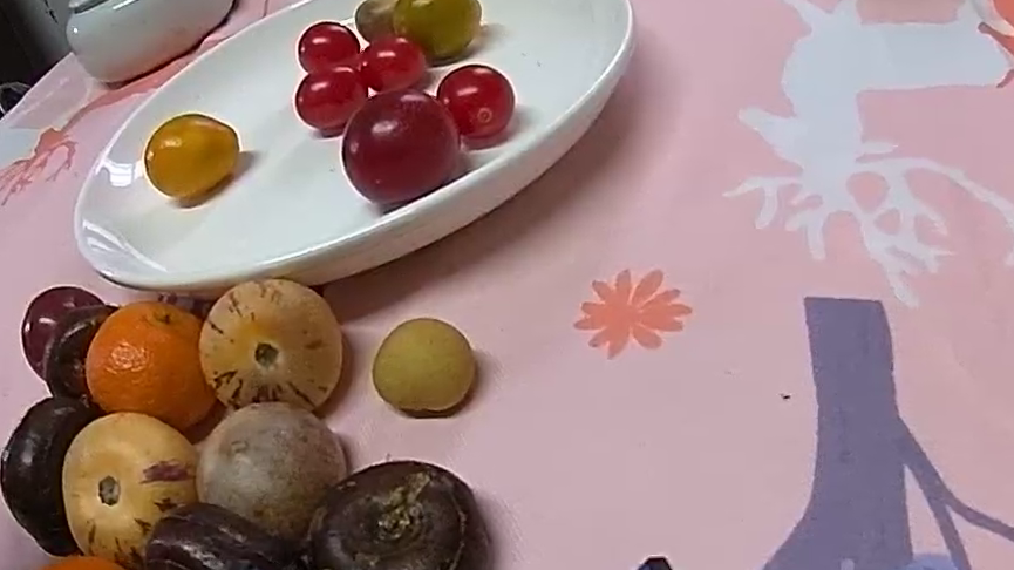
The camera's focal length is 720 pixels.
The white plate at (556,25) is fixed in place. Closer to the camera or farther from it: which way does the small tan fruit at (419,370) have to go to reach it? Answer: farther
In the displayed image, does the small tan fruit at (419,370) lie down or up relative to the white plate at (556,25)? Answer: down
Does the small tan fruit at (419,370) come in wider than 10 mm? True or false? Answer: true
Keeping the white plate at (556,25) where it is, which way must the red fruit at (400,142) be moved to reach it, right or left? Answer: right
If the red fruit at (400,142) had to go to where the small tan fruit at (419,370) is, what would the move be in the camera's left/right, up/down and forward/back directions? Answer: 8 mm to the right, then 76 mm down, then 36 mm back
